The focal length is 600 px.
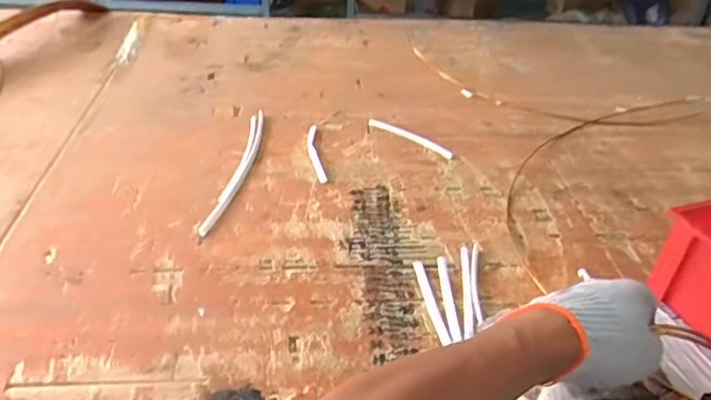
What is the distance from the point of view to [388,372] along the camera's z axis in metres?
0.300

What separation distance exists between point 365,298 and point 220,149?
0.382 metres

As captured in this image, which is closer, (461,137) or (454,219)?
(454,219)

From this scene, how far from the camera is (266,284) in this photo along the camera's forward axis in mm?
703

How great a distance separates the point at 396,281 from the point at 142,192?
382mm

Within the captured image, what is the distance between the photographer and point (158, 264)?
0.720 metres

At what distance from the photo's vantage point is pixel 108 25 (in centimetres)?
134.7

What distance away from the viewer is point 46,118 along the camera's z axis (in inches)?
39.27

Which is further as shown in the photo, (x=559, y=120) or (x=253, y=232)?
(x=559, y=120)

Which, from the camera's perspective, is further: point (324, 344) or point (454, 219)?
point (454, 219)

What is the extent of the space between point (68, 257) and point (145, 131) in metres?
0.305

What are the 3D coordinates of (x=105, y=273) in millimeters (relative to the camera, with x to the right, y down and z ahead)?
(-294, 86, 704)

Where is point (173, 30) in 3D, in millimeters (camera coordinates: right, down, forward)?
(-403, -376, 1328)

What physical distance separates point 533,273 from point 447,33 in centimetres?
81.6

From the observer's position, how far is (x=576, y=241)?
0.793 m

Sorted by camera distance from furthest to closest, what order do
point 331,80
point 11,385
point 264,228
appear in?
1. point 331,80
2. point 264,228
3. point 11,385

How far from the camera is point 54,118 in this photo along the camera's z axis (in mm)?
996

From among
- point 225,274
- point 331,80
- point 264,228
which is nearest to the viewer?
point 225,274

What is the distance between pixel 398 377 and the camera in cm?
30.1

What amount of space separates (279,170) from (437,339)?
381 mm

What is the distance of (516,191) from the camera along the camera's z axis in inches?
34.77

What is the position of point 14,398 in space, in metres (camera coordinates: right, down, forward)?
(-0.321, 0.187, 0.562)

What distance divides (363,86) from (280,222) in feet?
1.497
